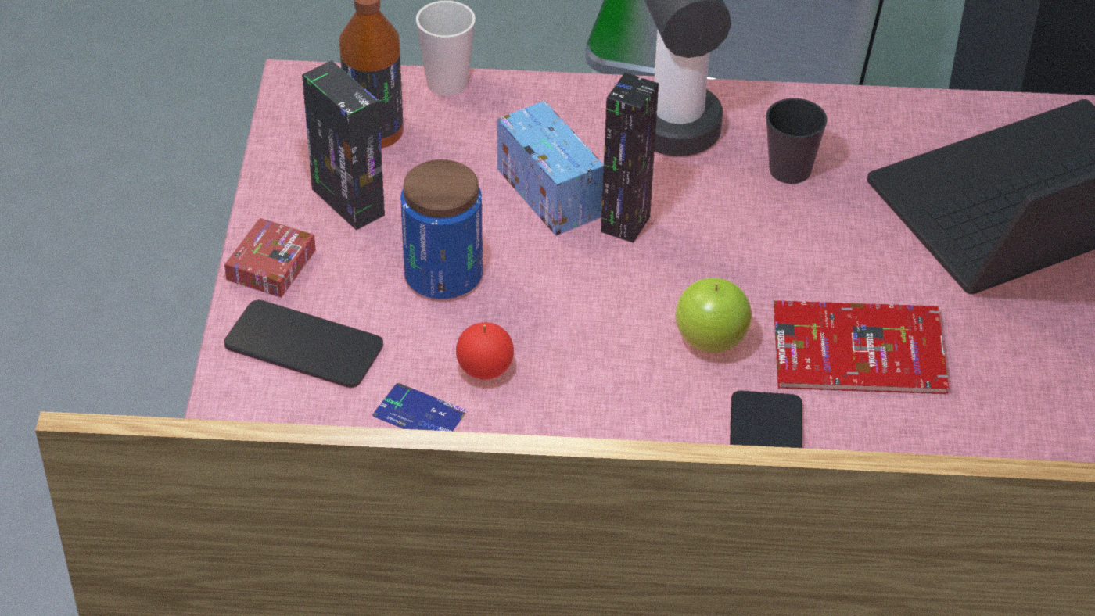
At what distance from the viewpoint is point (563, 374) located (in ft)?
7.602

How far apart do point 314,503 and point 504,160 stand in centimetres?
84.0

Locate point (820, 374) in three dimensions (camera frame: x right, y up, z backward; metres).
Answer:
(0.291, -0.071, -2.309)

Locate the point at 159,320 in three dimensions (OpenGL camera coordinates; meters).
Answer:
(-0.651, -0.020, -3.624)

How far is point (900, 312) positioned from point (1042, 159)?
0.322 m

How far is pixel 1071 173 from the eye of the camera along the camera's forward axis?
253.7 cm

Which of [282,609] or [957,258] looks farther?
[957,258]

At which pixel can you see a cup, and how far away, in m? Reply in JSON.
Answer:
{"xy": [446, 45], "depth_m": 2.573}

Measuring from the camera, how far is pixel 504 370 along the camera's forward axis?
2293 mm

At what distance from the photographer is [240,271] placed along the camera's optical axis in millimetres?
2390

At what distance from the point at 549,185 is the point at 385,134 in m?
0.241

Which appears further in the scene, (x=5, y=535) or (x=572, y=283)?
(x=5, y=535)

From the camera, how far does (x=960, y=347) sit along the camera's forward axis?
235.4 cm

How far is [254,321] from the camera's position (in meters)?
2.355

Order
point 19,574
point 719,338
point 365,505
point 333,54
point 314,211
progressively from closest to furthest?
point 365,505
point 719,338
point 314,211
point 19,574
point 333,54

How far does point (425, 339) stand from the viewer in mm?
2351

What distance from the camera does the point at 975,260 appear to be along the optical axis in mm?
2432

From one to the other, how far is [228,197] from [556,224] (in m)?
1.503
